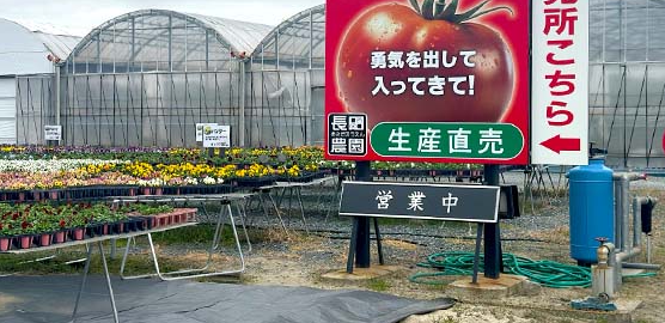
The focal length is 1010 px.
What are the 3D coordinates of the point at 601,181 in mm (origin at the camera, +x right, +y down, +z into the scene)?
(2702, 193, 10347)

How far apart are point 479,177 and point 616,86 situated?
10976 millimetres

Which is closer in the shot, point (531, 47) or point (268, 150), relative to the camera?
point (531, 47)

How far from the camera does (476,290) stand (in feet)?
30.4

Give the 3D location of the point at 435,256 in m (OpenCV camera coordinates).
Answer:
(1.12, 1.03, 11.16)

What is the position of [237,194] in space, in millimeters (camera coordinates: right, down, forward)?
(-1062, 365, 11301)

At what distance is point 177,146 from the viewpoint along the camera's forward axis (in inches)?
1092

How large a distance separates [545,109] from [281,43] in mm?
17464

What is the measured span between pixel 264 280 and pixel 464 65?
9.40 ft

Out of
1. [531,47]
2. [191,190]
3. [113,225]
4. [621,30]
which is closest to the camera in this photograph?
[113,225]

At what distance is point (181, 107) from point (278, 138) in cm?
301

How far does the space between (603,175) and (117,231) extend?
5235 mm

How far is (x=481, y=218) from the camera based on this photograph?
9.32 meters

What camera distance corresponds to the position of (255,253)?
1210cm

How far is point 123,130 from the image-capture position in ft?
92.3

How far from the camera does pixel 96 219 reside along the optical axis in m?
7.36

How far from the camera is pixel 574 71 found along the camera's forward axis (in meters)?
9.13

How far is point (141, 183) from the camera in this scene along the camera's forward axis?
454 inches

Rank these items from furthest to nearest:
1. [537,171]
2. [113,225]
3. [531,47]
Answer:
[537,171] → [531,47] → [113,225]

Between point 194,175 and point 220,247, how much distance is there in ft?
3.52

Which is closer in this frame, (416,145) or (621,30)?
(416,145)

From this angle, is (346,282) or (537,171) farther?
(537,171)

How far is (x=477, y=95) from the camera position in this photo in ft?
31.0
